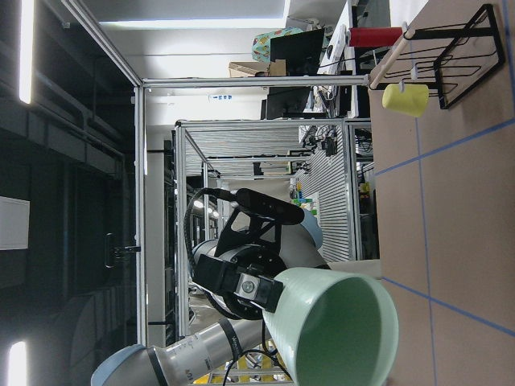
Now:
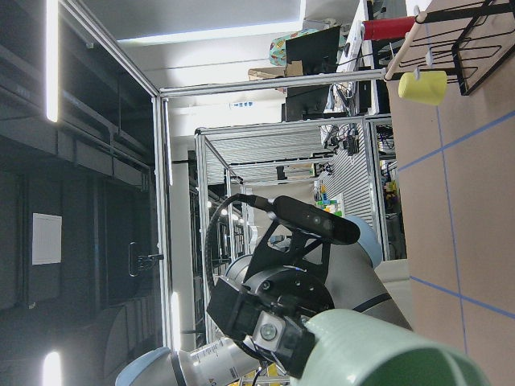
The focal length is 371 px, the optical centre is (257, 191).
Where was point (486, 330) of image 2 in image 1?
[451, 330]
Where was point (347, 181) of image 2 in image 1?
[323, 180]
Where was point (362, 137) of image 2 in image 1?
[341, 139]
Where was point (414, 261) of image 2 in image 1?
[387, 262]
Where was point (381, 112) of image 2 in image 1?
[360, 116]
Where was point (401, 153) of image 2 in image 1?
[380, 159]
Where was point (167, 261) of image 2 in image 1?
[143, 253]
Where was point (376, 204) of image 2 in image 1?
[352, 205]
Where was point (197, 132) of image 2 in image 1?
[177, 124]
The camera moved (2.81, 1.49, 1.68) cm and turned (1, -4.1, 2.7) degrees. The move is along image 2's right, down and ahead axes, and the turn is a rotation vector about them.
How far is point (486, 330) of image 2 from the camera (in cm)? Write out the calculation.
In image 1: (451, 330)
Lens distortion: small
Corrected for the turn = (451, 330) rotated by (-1, 4.1, -2.7) degrees = (495, 333)
Parallax in x = 495 - 486 = 9 px, too small to triangulate
Depth by eye ≈ 86.9 cm
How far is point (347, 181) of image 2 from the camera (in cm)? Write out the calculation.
In image 1: (323, 180)
Lens distortion: small
Corrected for the turn = (323, 180) rotated by (-1, 4.1, -2.7) degrees = (350, 183)
Parallax in x = 350 - 347 = 3 px, too small to triangulate
Depth by eye ≈ 258.9 cm
